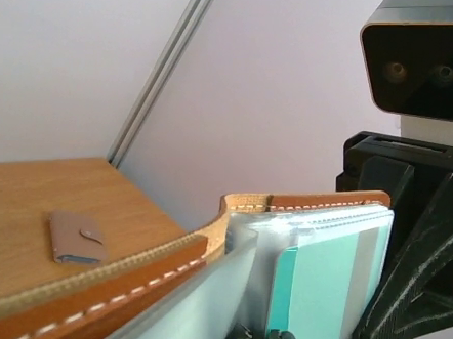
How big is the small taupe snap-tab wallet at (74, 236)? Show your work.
Actual size ≈ 8.2 cm
Edges: (51, 239), (101, 233)
Size in the image = √((101 − 51)² + (239 − 233)²) = 50 px
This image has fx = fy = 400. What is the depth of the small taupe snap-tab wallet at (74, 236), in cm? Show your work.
Distance from the camera = focal length × actual size / size in the image = 400 × 8.2 / 50 = 65.6 cm
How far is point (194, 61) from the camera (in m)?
0.87
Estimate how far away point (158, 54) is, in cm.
86.2
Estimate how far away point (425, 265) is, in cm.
13.3
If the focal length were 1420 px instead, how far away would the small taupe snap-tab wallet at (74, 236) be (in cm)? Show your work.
Distance from the camera = focal length × actual size / size in the image = 1420 × 8.2 / 50 = 232.9 cm
